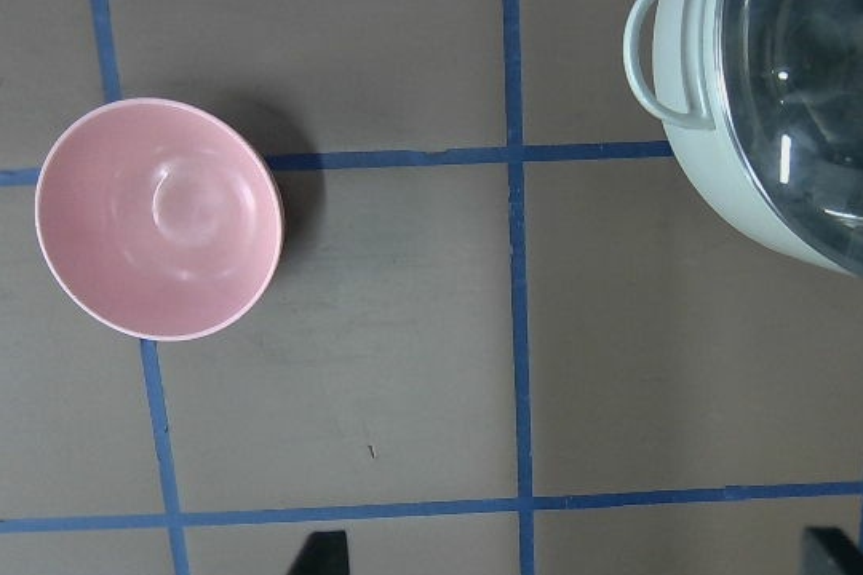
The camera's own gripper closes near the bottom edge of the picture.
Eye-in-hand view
need to line up on the pot at (708,182), how much each way
[A] right: 9.0 cm; down: 8.5 cm [B] left: 9.0 cm; up: 8.5 cm [C] left: 9.0 cm; down: 8.5 cm [D] right: 9.0 cm; up: 8.5 cm
Answer:
D
Along the gripper's pointing direction, how far is the fingertip plane from the pot at (708,182)?
[A] 23.7 cm [B] 5.2 cm [C] 14.3 cm [D] 8.7 cm
Answer:
A
